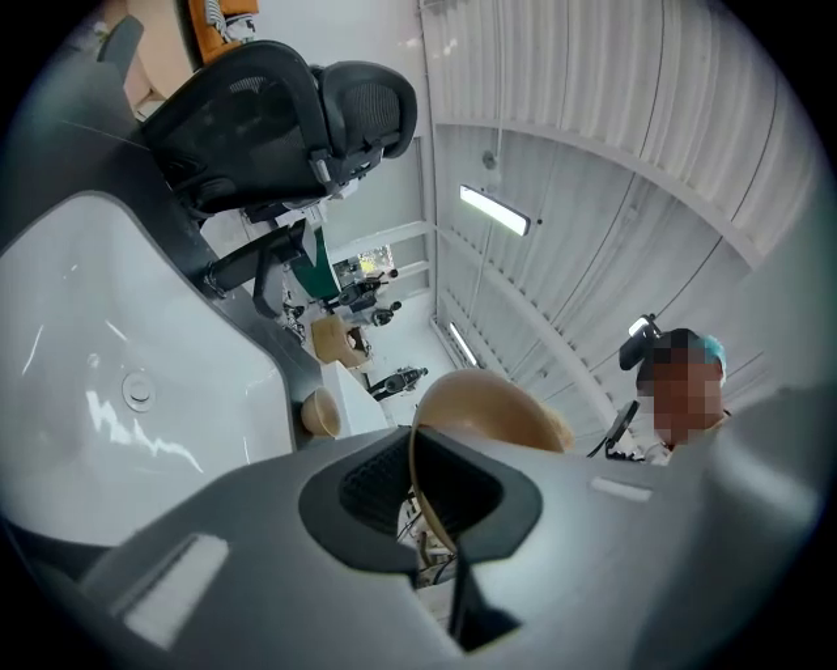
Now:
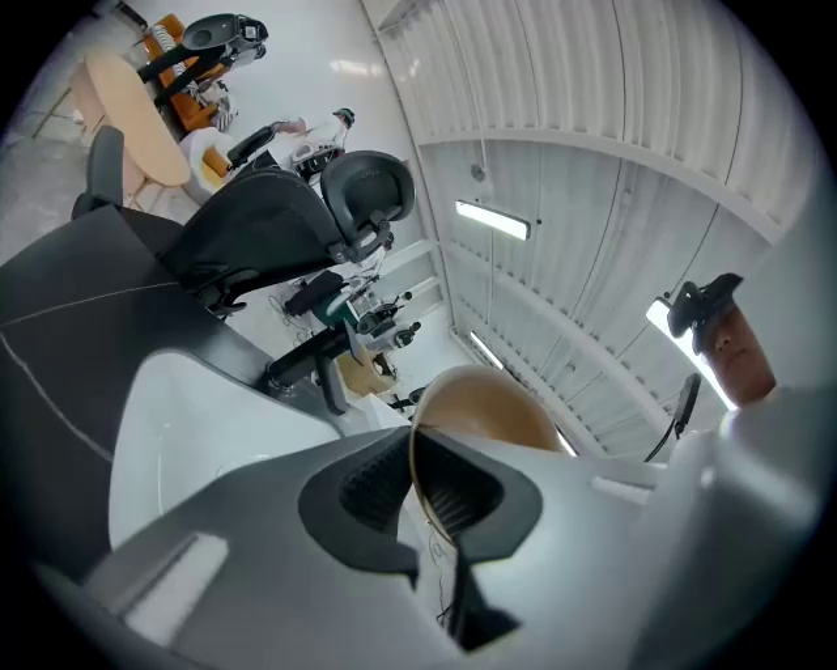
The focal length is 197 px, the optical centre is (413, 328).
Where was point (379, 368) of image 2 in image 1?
[353, 341]
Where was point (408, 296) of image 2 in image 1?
[394, 274]
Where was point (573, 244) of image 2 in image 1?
[569, 249]
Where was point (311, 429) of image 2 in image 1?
[243, 353]
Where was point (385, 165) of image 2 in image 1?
[391, 80]
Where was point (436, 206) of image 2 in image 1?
[440, 188]
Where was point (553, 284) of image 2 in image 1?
[541, 287]
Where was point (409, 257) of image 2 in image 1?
[403, 236]
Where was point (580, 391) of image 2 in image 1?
[547, 399]
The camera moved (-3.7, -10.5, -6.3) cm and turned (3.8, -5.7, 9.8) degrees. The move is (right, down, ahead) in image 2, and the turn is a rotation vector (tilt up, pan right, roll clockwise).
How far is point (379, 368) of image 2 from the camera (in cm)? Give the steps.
Same point in image 1: (353, 341)
Lens distortion: small
With the camera's turn undone = (353, 341) rotated by (-3.8, 5.7, -9.8) degrees = (377, 362)
Parallax in y = 362 - 368 = -6 px, too small to triangulate
Depth by eye ≈ 293.9 cm
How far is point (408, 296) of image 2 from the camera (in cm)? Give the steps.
Same point in image 1: (394, 274)
Lens distortion: small
With the camera's turn undone = (394, 274) rotated by (-3.8, 5.7, -9.8) degrees = (406, 290)
Parallax in y = 290 - 296 = -6 px, too small to triangulate
Depth by eye ≈ 386.0 cm
